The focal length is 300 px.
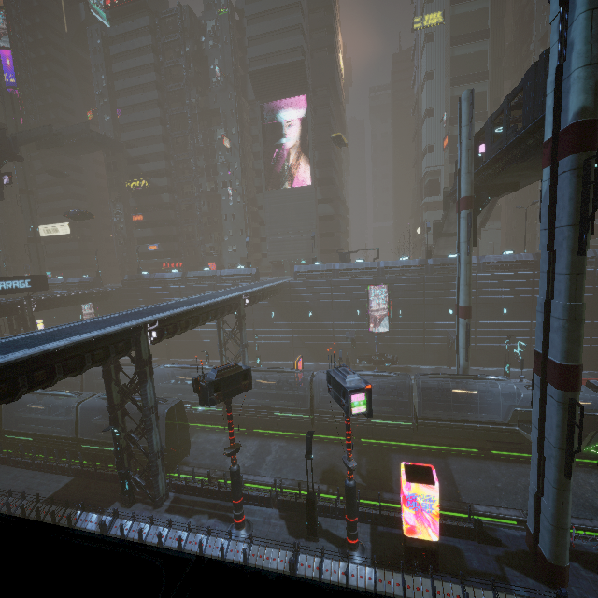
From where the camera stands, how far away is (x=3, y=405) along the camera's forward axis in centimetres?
2553

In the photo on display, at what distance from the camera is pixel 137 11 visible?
53.0 m

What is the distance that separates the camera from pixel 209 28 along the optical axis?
53.0 meters

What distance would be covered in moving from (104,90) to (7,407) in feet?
199

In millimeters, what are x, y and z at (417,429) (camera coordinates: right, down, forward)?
(9469, 10442, 23953)

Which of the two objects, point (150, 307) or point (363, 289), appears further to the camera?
point (363, 289)

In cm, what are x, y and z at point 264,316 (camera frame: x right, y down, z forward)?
(-508, 258, 4456)

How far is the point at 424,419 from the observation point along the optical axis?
918 inches

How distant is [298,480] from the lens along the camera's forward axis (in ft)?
68.6

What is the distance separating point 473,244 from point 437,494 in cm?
1934

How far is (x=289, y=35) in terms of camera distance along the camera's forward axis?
4588cm

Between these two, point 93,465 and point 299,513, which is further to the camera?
point 93,465

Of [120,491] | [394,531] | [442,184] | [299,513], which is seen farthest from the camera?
[442,184]

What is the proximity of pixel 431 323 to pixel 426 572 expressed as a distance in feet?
96.6

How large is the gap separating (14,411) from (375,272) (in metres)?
40.1

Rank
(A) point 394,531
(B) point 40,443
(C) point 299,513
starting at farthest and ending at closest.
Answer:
(B) point 40,443, (C) point 299,513, (A) point 394,531

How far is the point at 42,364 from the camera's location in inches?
495

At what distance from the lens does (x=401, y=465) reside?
22.8 m

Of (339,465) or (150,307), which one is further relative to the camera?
(339,465)

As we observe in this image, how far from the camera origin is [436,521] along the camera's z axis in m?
15.9

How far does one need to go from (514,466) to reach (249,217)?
52.7 m

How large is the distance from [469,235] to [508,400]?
13.6m

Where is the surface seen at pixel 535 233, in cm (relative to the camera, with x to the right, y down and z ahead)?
(4503, -1252, 5684)
